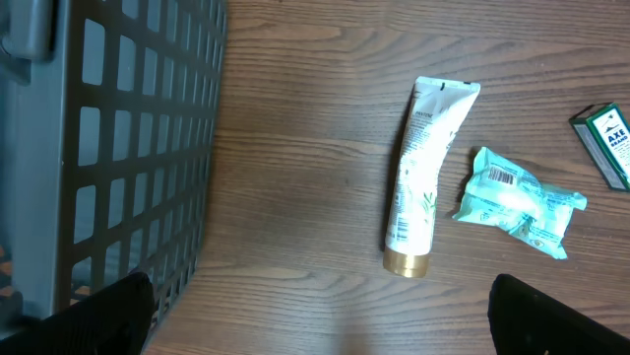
Prompt: How much distance separates the camera from the grey basket at pixel (117, 148)?
A. 28 cm B. 17 cm
Response: B

Prompt: How much distance lies between the point at (404, 250) and the grey basket at pixel (117, 148), point to point?
A. 27 cm B. 101 cm C. 52 cm
Response: A

Prompt: What depth does the camera see the point at (140, 227) at?
A. 5 cm B. 10 cm C. 2 cm D. 20 cm
Response: D

Prompt: What's the depth to the point at (593, 18)?
A. 114 cm B. 33 cm C. 210 cm D. 62 cm
Response: B

Prompt: Give the depth of the point at (532, 300) relative to the camera.
A. 8 cm B. 11 cm
Response: A

Prompt: How far back from the lens is the point at (293, 190)?
A. 64 cm B. 38 cm
Response: B

Prompt: For this image, determine the depth of the point at (373, 334).
A. 60 cm B. 40 cm
Response: B

